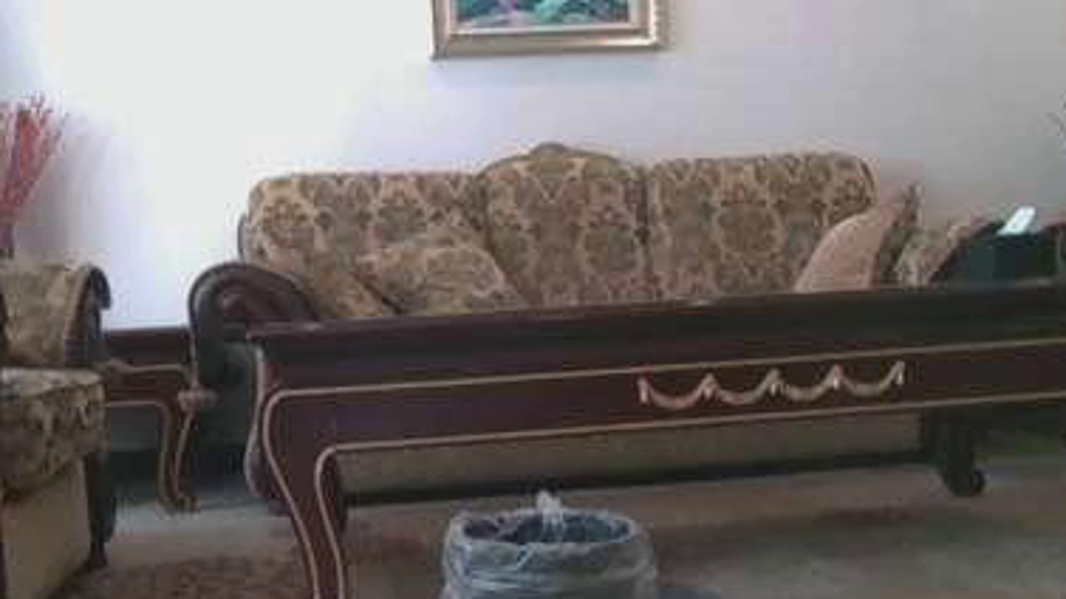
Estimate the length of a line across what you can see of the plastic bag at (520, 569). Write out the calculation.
Physical size ≈ 23.3 cm
Edge pixels: (445, 569), (654, 569)
Size in the image = 654 - 445 = 209 px
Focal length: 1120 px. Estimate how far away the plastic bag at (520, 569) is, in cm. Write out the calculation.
Distance from the camera = focal length * physical size / size in the image = 1120 * 23.3 / 209 = 124.9 cm
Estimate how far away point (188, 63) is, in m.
3.67
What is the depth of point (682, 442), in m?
2.81
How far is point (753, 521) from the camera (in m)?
2.46
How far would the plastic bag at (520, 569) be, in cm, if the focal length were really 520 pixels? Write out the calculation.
Distance from the camera = focal length * physical size / size in the image = 520 * 23.3 / 209 = 58.0 cm
